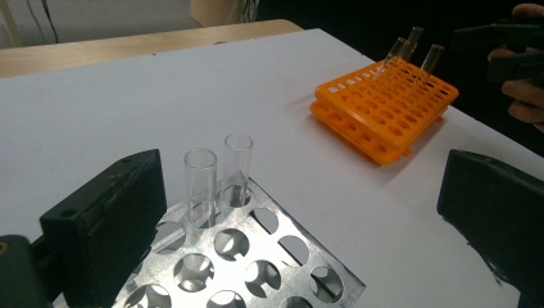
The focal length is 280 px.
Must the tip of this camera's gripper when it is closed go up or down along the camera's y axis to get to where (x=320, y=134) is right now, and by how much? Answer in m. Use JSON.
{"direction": "up", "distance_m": 0.033}

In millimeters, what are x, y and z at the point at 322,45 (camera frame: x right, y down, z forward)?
(104, -223, 570)

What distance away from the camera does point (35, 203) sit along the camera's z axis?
0.212m

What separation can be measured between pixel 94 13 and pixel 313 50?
1.920 m

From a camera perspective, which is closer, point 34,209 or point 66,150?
point 34,209

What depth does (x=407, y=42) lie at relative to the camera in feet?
1.105

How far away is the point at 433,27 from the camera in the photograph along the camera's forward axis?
960mm

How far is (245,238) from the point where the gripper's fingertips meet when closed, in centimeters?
5.9

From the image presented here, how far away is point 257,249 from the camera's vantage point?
14.8 centimetres

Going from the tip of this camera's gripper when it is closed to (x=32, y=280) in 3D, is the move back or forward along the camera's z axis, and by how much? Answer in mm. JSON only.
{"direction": "back", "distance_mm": 70}

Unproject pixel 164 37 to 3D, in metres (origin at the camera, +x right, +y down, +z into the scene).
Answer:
(-0.188, -0.204, 0.487)

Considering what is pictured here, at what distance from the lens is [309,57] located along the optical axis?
1.692 feet

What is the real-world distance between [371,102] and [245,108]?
16.0cm

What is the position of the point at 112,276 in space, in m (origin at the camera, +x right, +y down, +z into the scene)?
(-0.037, 0.028, 0.063)

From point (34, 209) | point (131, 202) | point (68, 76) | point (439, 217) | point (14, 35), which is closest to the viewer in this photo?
point (131, 202)

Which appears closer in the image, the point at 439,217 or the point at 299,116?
the point at 439,217

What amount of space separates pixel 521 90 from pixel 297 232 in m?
0.332

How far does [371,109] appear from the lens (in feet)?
1.096

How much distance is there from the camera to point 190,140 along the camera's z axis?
29.7 cm

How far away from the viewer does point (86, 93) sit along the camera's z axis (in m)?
0.313

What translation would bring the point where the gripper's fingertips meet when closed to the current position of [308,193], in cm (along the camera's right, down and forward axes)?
(2.8, 3.2, 17.1)

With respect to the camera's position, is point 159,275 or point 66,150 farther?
point 66,150

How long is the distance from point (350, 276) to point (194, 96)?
0.929 ft

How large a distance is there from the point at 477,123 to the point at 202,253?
1.723ft

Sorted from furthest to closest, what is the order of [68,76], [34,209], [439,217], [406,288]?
[68,76] → [439,217] → [406,288] → [34,209]

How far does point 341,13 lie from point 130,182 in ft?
4.492

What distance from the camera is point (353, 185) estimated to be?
0.306 metres
